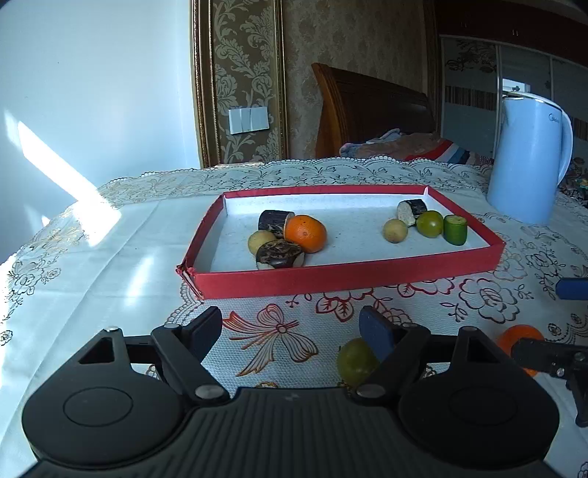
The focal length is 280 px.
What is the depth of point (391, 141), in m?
1.29
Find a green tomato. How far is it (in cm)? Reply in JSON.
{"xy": [429, 223], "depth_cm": 29.7}
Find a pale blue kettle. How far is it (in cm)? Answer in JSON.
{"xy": [521, 199], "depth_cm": 34.7}
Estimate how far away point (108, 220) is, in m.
0.39
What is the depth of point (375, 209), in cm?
38.4
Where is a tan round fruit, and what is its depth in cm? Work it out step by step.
Position in the image: (395, 231)
Opposite edges: (395, 218), (395, 243)
Size in pixels = 243 − 218 = 25 px
Actual size ≈ 2.7 cm
Distance from the camera = focal length × actual size ÷ size in pixels = 280 × 2.7 ÷ 25 = 30.2 cm
